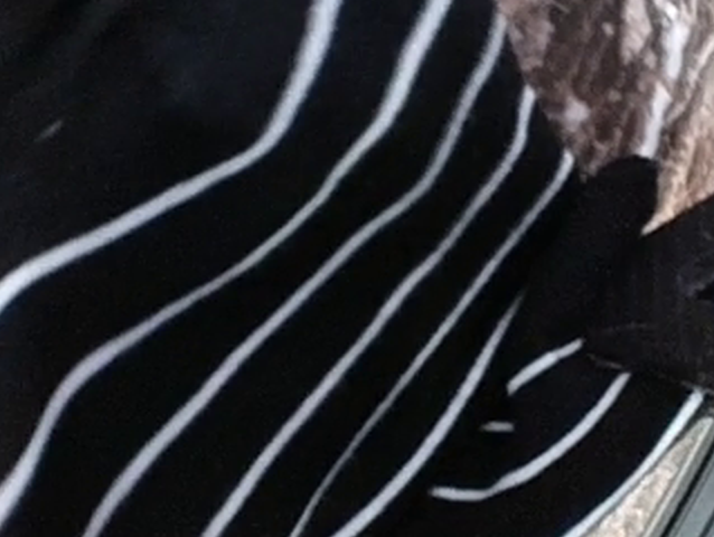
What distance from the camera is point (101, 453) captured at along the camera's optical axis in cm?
7.3

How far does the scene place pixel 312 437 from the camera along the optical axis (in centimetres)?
8.9

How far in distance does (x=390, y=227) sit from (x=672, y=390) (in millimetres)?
44

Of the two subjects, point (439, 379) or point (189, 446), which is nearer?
point (189, 446)

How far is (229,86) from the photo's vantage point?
70 millimetres

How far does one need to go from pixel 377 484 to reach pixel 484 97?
0.051m

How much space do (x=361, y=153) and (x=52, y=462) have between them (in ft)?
0.149

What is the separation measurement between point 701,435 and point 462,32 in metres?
0.128

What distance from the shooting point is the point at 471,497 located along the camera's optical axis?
3.86 inches

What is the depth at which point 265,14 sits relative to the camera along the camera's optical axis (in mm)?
70

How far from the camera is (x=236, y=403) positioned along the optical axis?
0.266 ft

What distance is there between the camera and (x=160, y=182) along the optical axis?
69mm

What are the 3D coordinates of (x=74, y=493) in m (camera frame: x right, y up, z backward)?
(-0.029, -0.023, -0.073)

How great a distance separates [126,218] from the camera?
6.8 cm

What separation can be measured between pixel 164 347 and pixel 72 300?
11 millimetres

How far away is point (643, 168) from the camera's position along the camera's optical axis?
111 millimetres

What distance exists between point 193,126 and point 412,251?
3.3cm

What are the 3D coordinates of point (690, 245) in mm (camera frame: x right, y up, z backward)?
(45, 3, -98)

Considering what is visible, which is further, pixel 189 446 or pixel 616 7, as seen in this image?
pixel 616 7

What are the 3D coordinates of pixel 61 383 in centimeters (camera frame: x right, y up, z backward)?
(-2.8, -1.1, -6.8)

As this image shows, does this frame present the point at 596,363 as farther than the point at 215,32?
Yes
